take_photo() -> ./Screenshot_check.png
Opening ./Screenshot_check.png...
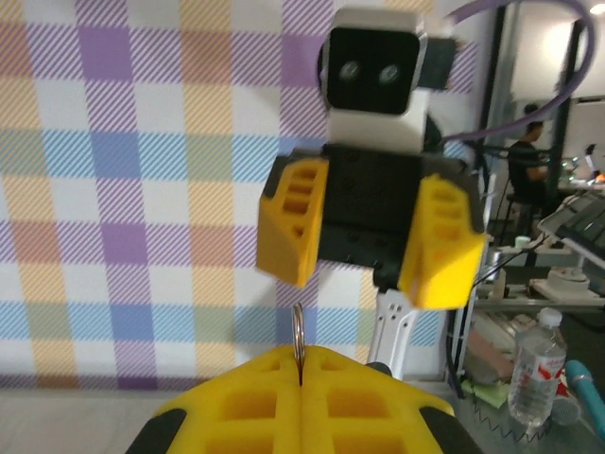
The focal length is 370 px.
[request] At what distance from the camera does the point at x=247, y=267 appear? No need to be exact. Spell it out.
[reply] seven hundred fifty-five millimetres
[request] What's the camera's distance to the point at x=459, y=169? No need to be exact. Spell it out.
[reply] one hundred seventy-four millimetres
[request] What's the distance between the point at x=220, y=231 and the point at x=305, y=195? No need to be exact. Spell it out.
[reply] five hundred ninety-nine millimetres
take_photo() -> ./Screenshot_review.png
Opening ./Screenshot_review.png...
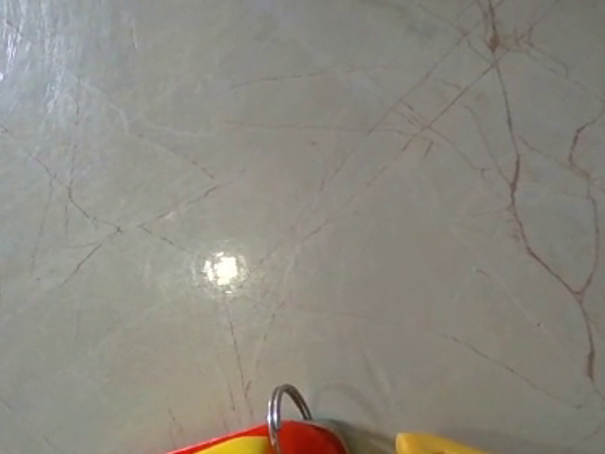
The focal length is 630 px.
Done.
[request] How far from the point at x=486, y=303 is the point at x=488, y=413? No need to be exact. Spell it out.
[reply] sixteen millimetres
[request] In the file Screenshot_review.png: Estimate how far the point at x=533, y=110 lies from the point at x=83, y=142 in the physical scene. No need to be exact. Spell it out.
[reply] eighty-six millimetres
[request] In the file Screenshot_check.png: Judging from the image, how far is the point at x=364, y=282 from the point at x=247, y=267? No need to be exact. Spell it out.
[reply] two hundred forty-one millimetres
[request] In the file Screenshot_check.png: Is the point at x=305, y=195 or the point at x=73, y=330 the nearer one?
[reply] the point at x=305, y=195
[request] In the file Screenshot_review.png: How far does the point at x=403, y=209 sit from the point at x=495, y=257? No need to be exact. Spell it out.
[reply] sixteen millimetres
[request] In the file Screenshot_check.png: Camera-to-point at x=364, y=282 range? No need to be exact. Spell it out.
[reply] seven hundred sixty-one millimetres
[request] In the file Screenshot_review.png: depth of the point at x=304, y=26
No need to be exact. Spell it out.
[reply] one hundred eleven millimetres
